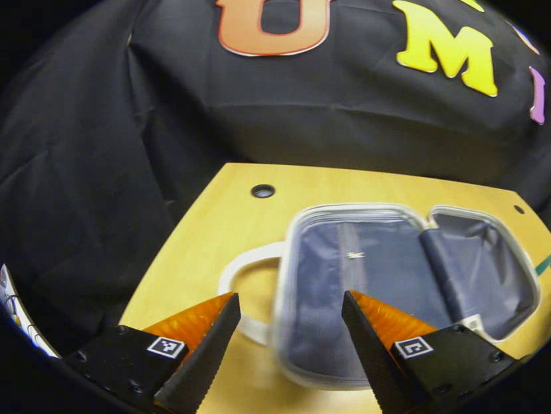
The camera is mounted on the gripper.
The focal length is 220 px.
Along the optical axis, what's the offset from the spot at (219, 339) to the spot at (284, 316), in inches?
Roughly 2.6 inches
Along the optical axis, what's the offset from the spot at (232, 233) to the spot at (227, 120), in inches?
Roughly 5.4 inches
Is the spot at (324, 71) less than 20 inches from the camera?
Yes
How far does the camera sit from the spot at (381, 124), in inches?
Roughly 16.1 inches
The spot at (404, 72): less than 5 inches from camera?
No
